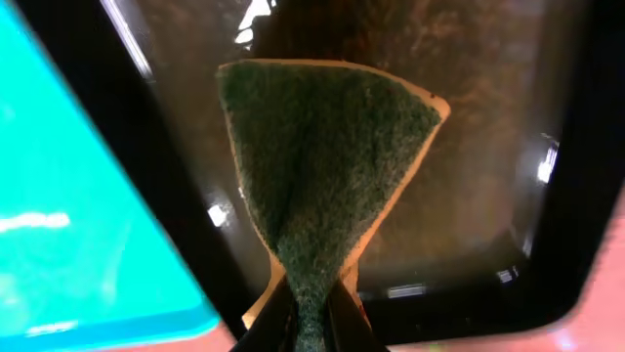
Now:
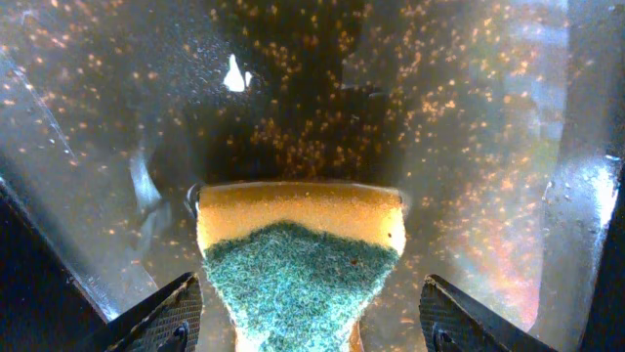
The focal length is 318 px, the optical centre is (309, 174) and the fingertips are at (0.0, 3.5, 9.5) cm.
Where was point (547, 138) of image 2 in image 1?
[522, 60]
